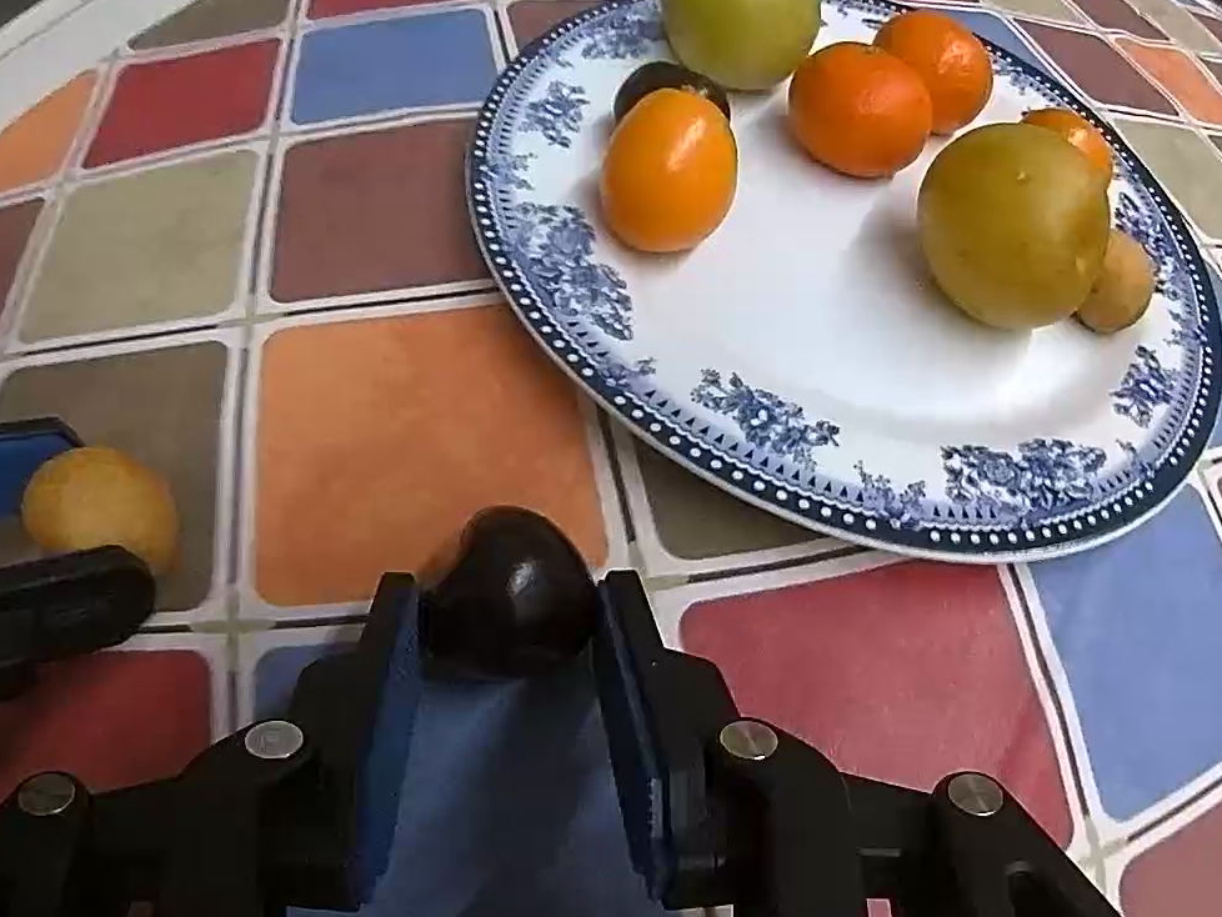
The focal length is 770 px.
**Question:** Imagine walking toward the camera from a point far beyond both objects along its line of sight. Which would you reach first, the larger orange at (x=860, y=111) or the small yellow fruit at (x=90, y=495)?
A: the small yellow fruit B: the larger orange
**Answer:** B

**Question:** Two claims: the larger orange at (x=860, y=111) is to the left of the dark fruit at (x=512, y=601), or the larger orange at (x=860, y=111) is to the right of the dark fruit at (x=512, y=601), from the camera's view. Which direction appears in the true claim: left or right?
A: right B: left
**Answer:** A

**Question:** Copying the photo's arrangement of the small yellow fruit at (x=90, y=495) and the larger orange at (x=860, y=111) onto a shelf, which side would the larger orange at (x=860, y=111) occupy, right or left?
A: right B: left
**Answer:** A

**Question:** Is pulling the dark fruit at (x=512, y=601) to the left in the photo a way to move it away from the small yellow fruit at (x=90, y=495)?
A: yes B: no
**Answer:** B

**Question:** Which statement about distance from the camera is true: the dark fruit at (x=512, y=601) is nearer or the larger orange at (x=860, y=111) is nearer?
A: the larger orange is nearer B: the dark fruit is nearer
**Answer:** B

**Question:** If a waterline drawn on the image rose steadily from its bottom edge, which of the larger orange at (x=860, y=111) or the dark fruit at (x=512, y=601) would it reach last?
A: the larger orange B: the dark fruit
**Answer:** A

